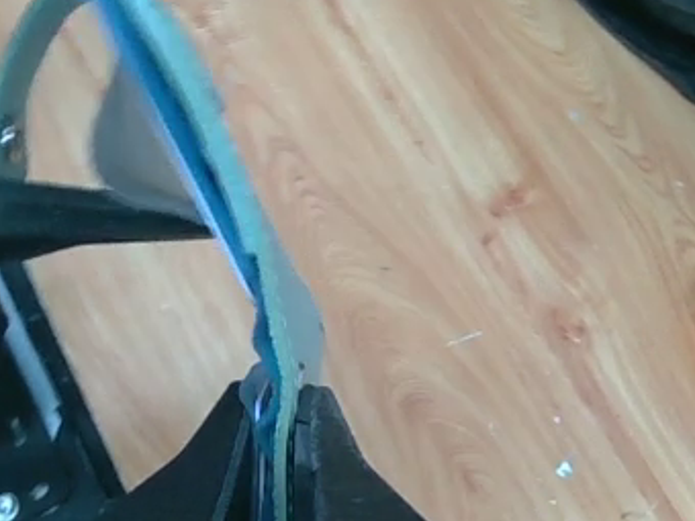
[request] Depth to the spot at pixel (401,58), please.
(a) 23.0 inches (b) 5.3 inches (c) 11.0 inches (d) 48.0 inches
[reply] a
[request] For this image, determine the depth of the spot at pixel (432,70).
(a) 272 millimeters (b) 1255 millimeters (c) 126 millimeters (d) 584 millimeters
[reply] d
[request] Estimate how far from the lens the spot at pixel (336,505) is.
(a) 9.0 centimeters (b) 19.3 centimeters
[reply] a
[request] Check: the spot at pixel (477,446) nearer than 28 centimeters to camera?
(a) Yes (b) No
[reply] b
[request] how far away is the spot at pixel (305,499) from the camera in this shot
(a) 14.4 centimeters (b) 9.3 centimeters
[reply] b
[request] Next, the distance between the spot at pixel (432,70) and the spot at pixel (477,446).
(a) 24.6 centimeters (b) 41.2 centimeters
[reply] a
